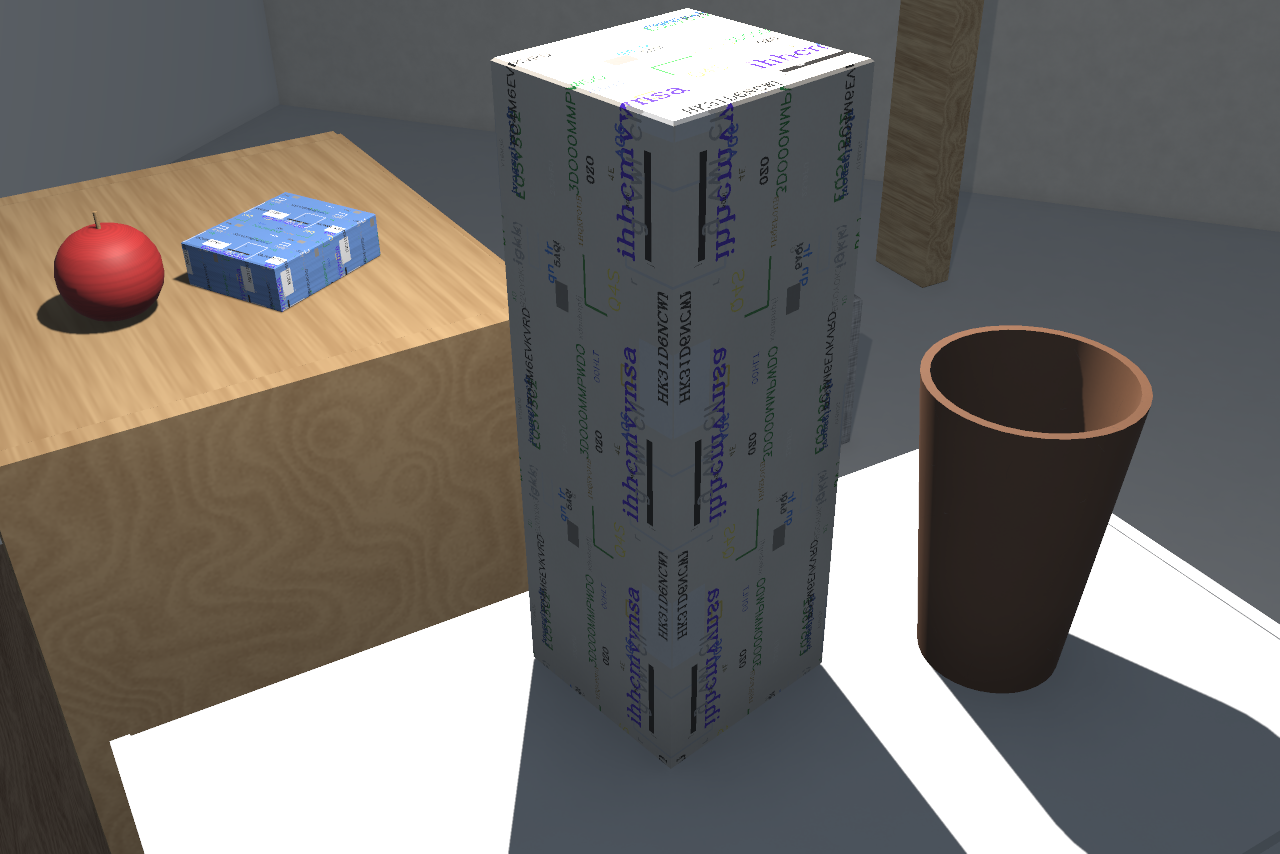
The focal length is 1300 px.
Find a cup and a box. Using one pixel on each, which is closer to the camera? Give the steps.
Cup: pixel (1016, 494), depth ≈ 37.8 cm
Box: pixel (281, 250), depth ≈ 77.2 cm
Depths: 37.8 < 77.2
Closer: cup
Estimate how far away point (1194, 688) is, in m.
0.431
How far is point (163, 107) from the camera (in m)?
4.414
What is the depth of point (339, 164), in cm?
97.1
